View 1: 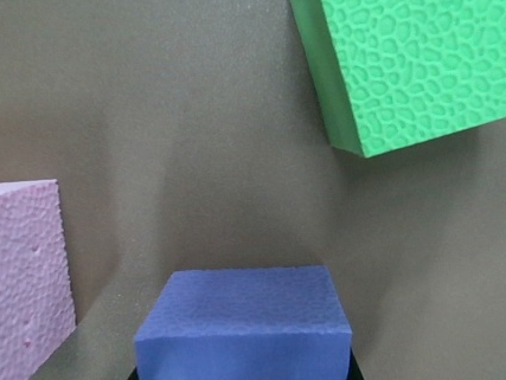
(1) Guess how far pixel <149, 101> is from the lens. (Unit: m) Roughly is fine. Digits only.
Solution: 0.17
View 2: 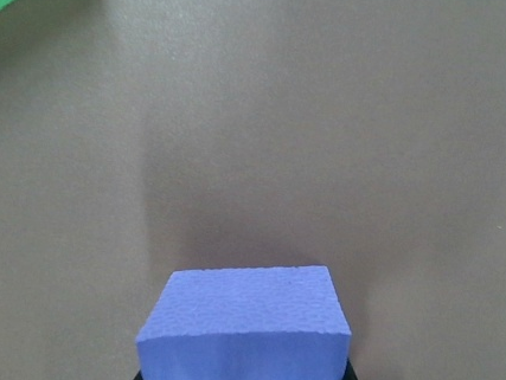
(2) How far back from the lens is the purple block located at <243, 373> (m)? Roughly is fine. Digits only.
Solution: 0.12
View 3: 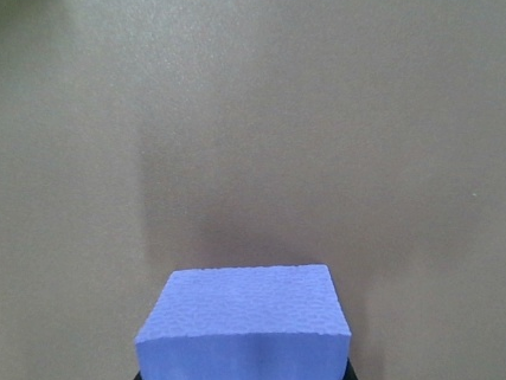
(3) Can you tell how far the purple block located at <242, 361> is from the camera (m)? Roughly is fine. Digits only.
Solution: 0.12
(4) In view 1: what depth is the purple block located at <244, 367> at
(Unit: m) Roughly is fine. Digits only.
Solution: 0.12
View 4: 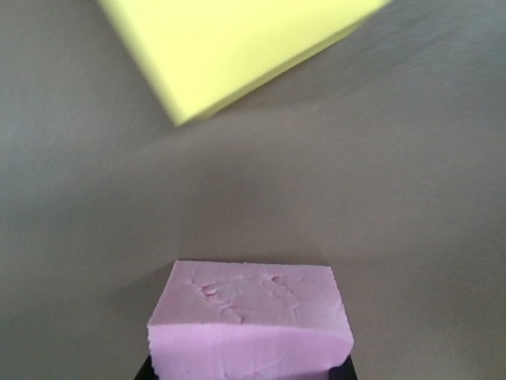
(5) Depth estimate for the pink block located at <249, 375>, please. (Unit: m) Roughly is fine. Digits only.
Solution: 0.13
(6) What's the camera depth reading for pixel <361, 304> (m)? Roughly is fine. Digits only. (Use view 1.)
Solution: 0.18
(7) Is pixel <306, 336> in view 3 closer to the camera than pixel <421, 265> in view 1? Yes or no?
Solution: yes
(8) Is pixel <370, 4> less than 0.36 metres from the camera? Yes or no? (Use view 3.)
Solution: yes
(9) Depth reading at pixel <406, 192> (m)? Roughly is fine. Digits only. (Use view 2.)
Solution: 0.18
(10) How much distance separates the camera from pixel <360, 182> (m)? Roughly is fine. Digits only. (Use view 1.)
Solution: 0.17
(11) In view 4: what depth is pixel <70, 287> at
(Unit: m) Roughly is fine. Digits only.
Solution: 0.19
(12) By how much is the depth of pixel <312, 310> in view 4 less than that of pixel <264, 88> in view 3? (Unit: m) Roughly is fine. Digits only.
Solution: 0.03
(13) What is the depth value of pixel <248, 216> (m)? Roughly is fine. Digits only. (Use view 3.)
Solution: 0.18
